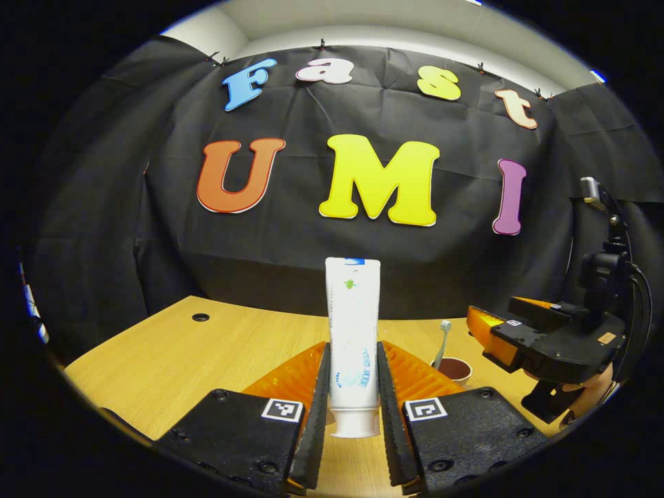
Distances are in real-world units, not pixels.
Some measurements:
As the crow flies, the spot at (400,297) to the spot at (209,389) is 0.557 meters.
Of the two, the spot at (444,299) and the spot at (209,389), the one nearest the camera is the spot at (209,389).
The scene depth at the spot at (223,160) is 0.583 meters.
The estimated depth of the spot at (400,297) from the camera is 0.613 meters.
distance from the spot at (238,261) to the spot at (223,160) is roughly 0.363 meters
